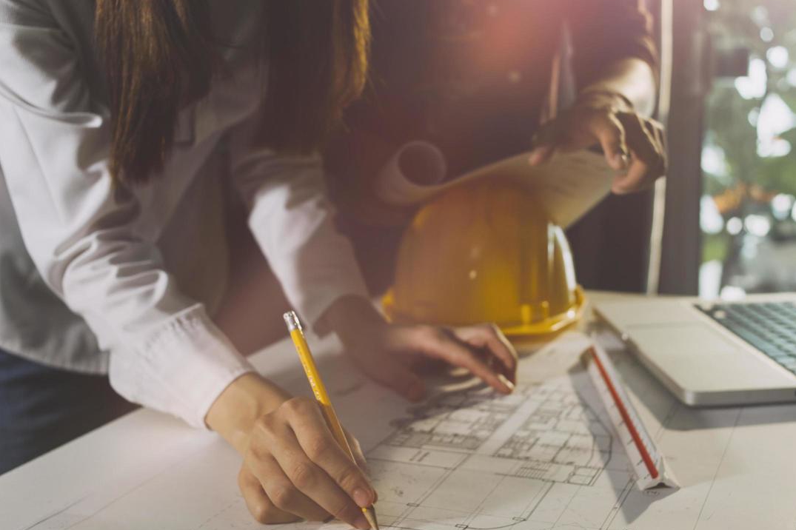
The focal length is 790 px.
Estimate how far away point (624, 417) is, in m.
0.64
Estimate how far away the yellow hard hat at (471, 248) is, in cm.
89.6
